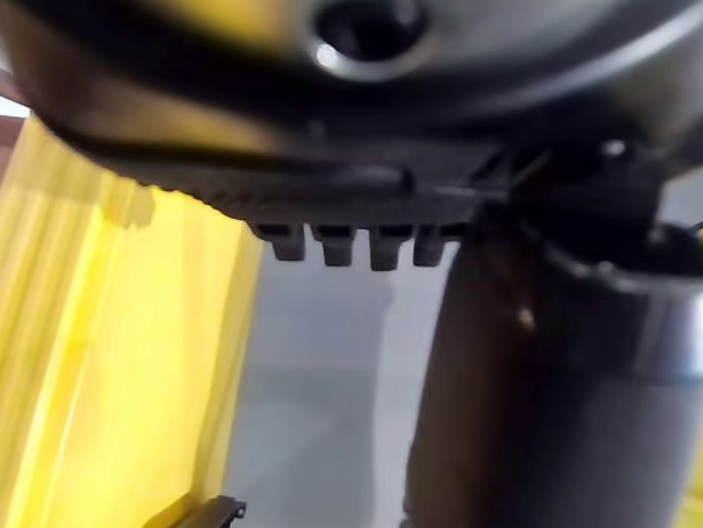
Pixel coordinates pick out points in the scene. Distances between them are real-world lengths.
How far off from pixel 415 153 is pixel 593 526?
52 mm

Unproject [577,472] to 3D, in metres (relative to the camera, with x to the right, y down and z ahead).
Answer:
(0.027, 0.025, 0.044)

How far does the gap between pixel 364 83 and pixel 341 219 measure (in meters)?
0.030

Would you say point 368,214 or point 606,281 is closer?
point 606,281

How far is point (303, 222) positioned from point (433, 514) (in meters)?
0.056

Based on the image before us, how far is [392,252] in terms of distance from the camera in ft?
0.382

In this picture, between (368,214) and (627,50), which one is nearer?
(627,50)

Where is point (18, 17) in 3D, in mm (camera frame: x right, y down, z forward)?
(-36, -26, 45)

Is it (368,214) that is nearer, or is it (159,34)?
(159,34)

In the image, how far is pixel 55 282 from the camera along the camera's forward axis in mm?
177

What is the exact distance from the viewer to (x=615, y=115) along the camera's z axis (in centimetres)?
4.7

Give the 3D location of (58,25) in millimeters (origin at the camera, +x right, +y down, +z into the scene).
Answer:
(-31, -25, 44)

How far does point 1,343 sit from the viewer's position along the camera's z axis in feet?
0.554

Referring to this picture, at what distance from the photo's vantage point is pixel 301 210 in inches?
2.71

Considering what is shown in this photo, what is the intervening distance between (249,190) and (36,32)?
0.092 ft

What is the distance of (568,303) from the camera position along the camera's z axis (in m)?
0.044

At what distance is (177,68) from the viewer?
1.83 inches

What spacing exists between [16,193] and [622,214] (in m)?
0.231

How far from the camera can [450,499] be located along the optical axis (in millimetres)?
58

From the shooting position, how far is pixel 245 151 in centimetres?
5.1

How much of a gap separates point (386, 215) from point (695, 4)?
4.4 centimetres
